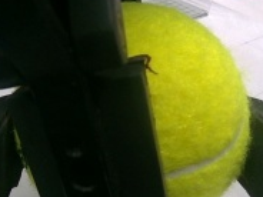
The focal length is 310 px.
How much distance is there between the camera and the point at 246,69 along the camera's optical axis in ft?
0.914

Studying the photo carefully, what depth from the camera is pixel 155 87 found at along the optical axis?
0.056m

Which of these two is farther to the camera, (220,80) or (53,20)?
(220,80)

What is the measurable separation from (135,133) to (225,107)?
0.022m

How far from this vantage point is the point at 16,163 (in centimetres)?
8.7

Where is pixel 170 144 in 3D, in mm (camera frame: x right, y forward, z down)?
(7, 59, 9)

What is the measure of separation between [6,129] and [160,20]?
4.8cm

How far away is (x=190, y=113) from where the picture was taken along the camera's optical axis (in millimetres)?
59

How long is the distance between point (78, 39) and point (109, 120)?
0.013 meters

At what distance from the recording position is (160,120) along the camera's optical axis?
58mm

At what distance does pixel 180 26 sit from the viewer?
0.063 meters

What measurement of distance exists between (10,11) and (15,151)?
58 mm

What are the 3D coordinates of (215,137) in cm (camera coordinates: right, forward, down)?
(1.6, 6.2, 0.8)

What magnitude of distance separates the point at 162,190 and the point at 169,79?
2.0 cm

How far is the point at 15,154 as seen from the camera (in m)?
0.086

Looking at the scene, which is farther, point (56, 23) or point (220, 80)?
point (220, 80)

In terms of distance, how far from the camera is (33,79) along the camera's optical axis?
0.150 feet

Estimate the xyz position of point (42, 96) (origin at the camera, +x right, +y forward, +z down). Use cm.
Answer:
(-1.3, 4.5, 0.0)

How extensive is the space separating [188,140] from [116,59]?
0.023 metres

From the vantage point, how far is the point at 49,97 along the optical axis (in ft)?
0.149
